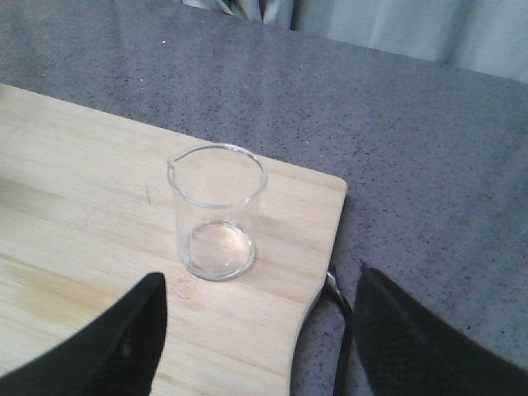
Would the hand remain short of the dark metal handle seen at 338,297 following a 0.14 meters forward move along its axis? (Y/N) N
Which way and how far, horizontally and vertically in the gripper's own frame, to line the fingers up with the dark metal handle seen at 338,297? 0.042 meters to the right and 0.070 meters down
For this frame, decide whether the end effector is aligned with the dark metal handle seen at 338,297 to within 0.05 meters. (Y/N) N
